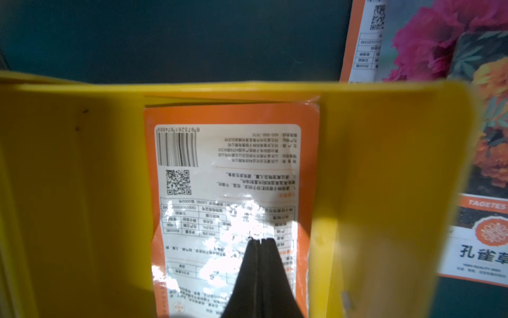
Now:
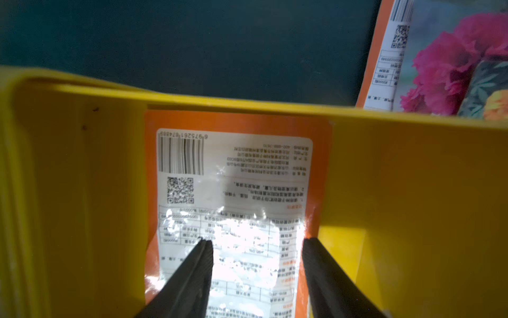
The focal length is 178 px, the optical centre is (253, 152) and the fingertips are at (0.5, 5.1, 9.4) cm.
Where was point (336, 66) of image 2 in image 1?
[315, 54]
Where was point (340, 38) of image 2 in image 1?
[317, 25]
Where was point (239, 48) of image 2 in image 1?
[222, 45]
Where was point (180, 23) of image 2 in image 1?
[167, 26]
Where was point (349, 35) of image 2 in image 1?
[326, 21]
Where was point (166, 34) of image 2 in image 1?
[155, 38]
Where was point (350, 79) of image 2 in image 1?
[331, 66]
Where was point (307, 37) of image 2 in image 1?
[285, 27]
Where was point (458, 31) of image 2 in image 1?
[437, 5]
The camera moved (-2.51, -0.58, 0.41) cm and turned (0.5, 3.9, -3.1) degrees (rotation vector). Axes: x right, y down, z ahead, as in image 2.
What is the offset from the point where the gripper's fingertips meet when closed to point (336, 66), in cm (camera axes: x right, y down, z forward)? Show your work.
Same point in image 1: (315, 54)
Lens distortion: small
Without the rotation = (315, 54) rotated by (-0.5, -3.9, 3.1) degrees = (306, 61)
Parallax in x = 306 - 336 = -30 px
Pixels from centre = 306 - 253 = 53 px
Depth = (focal length * move right - pixels from centre * move ahead) / parallax = (178 * (-2.51) - 53 * 0.41) / (-30) = (-446.78 - 21.73) / (-30) = -468.51 / (-30) = 15.6 cm
Right of the camera: about 7.3 cm
Down from the camera: about -7.0 cm
Offset = (right, down, depth) - fingertips = (7.3, -7.0, 15.6) - (0.5, 5.1, 9.4) = (6.8, -12.1, 6.2) cm
Is that point where the fingertips would close? no
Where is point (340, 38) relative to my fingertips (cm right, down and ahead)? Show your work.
Same point in image 1: (317, 25)
Lens distortion: small
Without the rotation = (317, 25) rotated by (-0.5, -3.9, 3.1) degrees = (310, 33)
Parallax in x = 310 - 340 = -30 px
Pixels from centre = 310 - 253 = 57 px
Depth = (focal length * move right - pixels from centre * move ahead) / parallax = (178 * (-2.51) - 57 * 0.41) / (-30) = (-446.78 - 23.37) / (-30) = -470.15 / (-30) = 15.7 cm
Right of the camera: about 7.7 cm
Down from the camera: about -9.3 cm
Offset = (right, down, depth) - fingertips = (7.7, -9.3, 15.7) - (0.5, 5.1, 9.4) = (7.2, -14.4, 6.3) cm
Is that point where the fingertips would close? no
